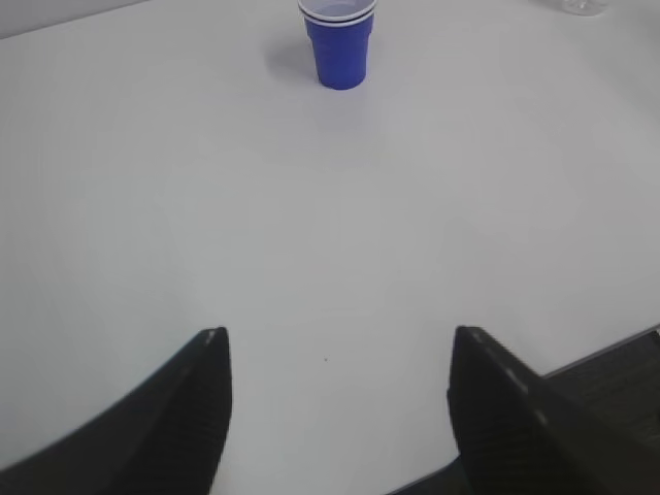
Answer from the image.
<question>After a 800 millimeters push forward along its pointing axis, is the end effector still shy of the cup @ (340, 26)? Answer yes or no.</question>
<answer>No</answer>
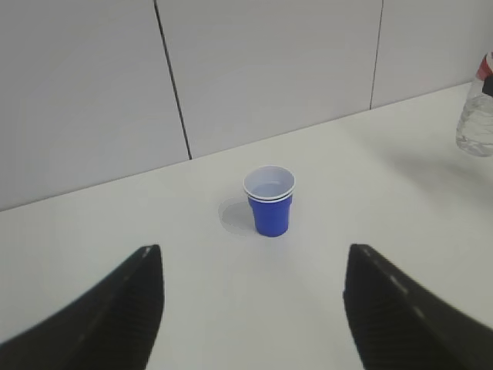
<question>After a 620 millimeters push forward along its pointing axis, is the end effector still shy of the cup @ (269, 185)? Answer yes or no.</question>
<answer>No</answer>
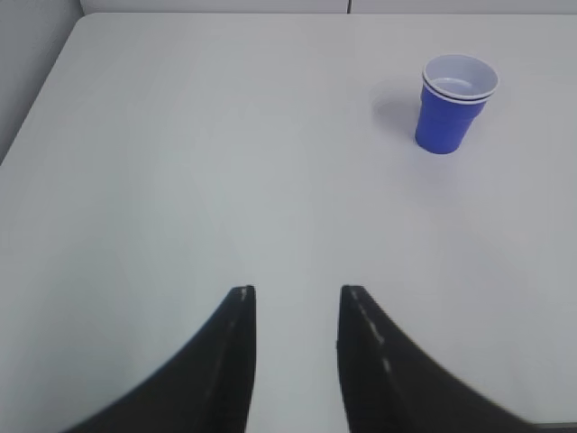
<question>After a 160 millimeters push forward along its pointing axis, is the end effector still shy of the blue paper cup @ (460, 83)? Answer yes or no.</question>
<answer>Yes</answer>
